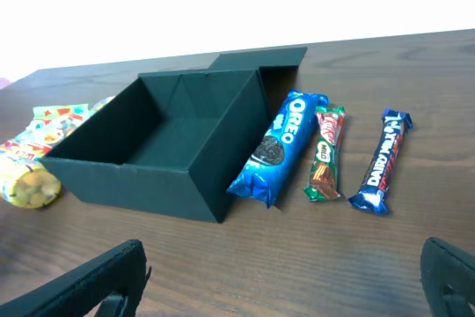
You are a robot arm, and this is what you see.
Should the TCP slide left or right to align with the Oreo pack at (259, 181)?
Easy: left.
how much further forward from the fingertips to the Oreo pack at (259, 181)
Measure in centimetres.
Roughly 16.7 cm.
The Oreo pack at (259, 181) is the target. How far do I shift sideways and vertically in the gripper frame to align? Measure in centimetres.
Move 2.0 cm left and 6.4 cm down.
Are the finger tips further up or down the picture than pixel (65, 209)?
In the picture, the finger tips appear further down.
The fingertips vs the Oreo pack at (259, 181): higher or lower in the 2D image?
In the 2D image, the fingertips appear lower than the Oreo pack at (259, 181).
